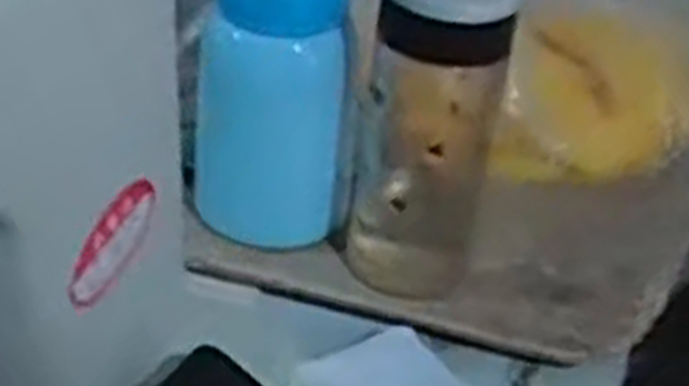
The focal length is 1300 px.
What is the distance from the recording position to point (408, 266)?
68.7 cm

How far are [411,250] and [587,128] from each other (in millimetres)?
171

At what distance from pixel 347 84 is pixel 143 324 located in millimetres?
171

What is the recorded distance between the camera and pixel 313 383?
2.072ft

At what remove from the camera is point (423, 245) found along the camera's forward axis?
683mm

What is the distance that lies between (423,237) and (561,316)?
0.087 metres

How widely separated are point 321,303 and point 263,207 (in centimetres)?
6.0

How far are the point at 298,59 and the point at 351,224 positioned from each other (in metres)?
0.093

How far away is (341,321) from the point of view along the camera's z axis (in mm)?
679

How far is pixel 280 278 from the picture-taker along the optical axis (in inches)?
27.40

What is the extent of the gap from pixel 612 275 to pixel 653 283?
22 mm

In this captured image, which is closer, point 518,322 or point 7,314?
point 7,314

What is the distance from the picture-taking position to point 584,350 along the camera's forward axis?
66.1 cm

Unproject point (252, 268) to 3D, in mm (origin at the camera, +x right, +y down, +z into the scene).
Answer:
(-49, 41, 697)

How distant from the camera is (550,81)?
32.10 inches

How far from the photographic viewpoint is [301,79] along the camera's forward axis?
669 millimetres

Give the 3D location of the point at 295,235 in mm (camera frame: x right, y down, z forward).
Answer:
(-27, 23, 699)

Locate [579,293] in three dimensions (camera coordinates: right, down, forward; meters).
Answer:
(0.128, 0.055, 0.706)

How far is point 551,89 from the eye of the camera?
0.815 m

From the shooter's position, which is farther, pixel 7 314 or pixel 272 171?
pixel 272 171
